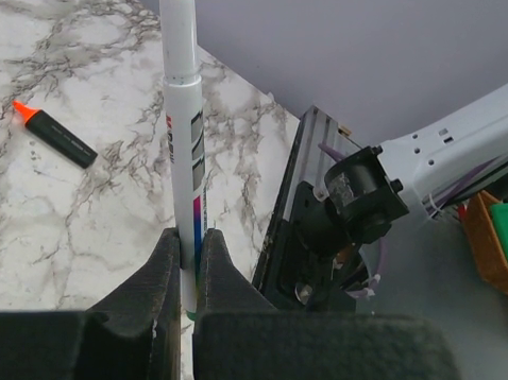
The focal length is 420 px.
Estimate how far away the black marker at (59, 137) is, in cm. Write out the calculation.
True size ≈ 10.2 cm
Edge pixels: (11, 103), (93, 162)
Size in pixels = √((93 − 11)² + (162 − 103)²) = 101 px
Depth = focal length × true size / size in pixels = 420 × 10.2 / 101 = 42.4 cm
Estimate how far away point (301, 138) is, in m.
0.690
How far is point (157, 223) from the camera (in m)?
0.442
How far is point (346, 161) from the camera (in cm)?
45.7
